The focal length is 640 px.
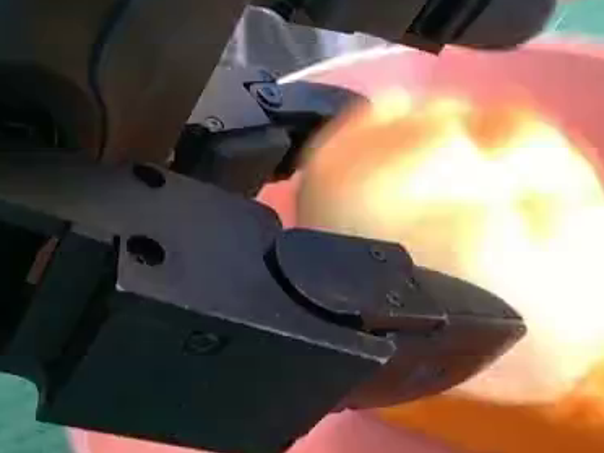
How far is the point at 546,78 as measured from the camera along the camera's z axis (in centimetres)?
23.4

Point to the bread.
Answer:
(513, 299)

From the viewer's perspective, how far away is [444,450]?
0.687ft

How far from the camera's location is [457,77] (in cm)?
25.0

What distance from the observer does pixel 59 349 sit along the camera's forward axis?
67 mm
